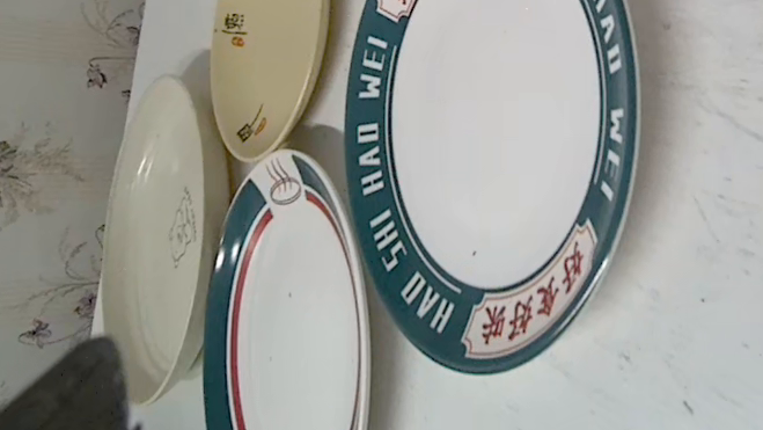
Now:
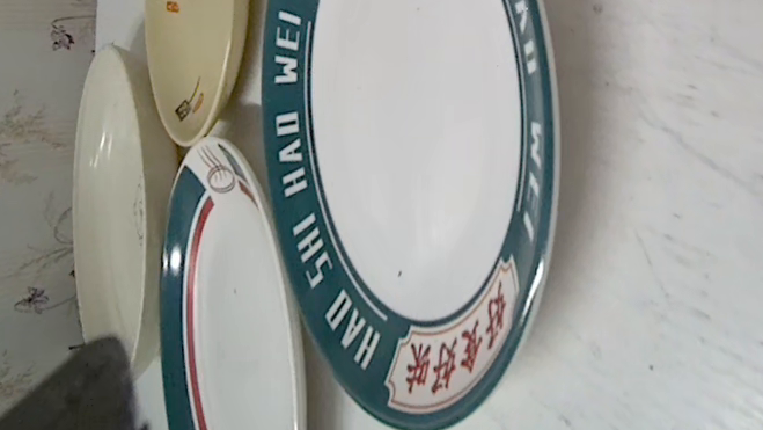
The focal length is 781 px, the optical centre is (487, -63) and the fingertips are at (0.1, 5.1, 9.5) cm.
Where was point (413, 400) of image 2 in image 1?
[491, 349]
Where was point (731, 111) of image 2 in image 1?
out of view
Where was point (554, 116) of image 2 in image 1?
[636, 102]
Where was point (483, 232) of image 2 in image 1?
[558, 206]
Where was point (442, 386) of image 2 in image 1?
[519, 333]
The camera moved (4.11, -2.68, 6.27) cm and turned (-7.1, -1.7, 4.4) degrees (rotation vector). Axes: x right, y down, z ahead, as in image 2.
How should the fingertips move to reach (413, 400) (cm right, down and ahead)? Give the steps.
Same point in image 1: (491, 349)
Lens distortion: small
Corrected for the turn = (491, 349) rotated by (7.1, 1.7, -4.4) degrees = (540, 231)
Parallax in y = 231 - 400 = -169 px
Pixels from centre = 231 - (-63) = 294 px
Depth = (focal length * move down - pixels from centre * move ahead) / parallax = (781 * (-2.68) - 294 * 6.27) / (-169) = (-2093.08 - 1843.38) / (-169) = -3936.46 / (-169) = 23.3 cm
Right of the camera ~ -2.2 cm
Down from the camera ~ 12.9 cm
Offset = (right, down, depth) - fingertips = (-2.2, 12.9, 23.3) - (0.1, 5.1, 9.5) = (-2.3, 7.8, 13.8) cm
Between the fingers? no
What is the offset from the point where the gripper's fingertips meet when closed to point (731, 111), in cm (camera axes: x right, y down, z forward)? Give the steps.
Same point in image 1: out of view, so can't triangulate
Depth ~ 16.9 cm
Right of the camera ~ 5.3 cm
Down from the camera ~ 3.5 cm
Offset = (right, down, depth) - fingertips = (5.3, 3.5, 16.9) - (0.1, 5.1, 9.5) = (5.2, -1.6, 7.4) cm
Between the fingers? no
